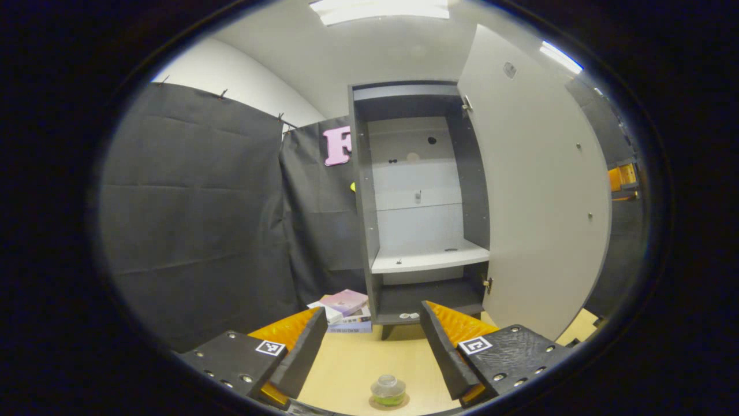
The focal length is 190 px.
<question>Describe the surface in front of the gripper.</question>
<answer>It is a light, wood-coloured tabletop.</answer>
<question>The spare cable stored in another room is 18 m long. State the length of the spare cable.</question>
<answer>18 m</answer>
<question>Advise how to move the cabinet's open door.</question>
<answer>Swing it gently on its hinges</answer>
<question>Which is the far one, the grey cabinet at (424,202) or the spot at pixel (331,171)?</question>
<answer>the spot at pixel (331,171)</answer>
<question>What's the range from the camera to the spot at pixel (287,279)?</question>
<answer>~365 millimetres</answer>
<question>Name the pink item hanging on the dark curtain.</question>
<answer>A letter F</answer>
